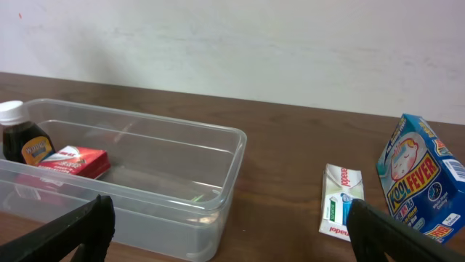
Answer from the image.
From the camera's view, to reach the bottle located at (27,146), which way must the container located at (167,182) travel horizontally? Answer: left
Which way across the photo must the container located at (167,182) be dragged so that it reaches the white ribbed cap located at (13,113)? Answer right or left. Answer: left
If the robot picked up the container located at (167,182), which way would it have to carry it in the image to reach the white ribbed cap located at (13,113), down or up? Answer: up
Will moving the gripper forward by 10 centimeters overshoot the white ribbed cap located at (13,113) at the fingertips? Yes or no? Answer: no
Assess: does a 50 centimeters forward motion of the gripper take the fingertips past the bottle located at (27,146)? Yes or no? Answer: yes
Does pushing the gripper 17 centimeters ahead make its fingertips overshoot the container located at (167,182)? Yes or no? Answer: no
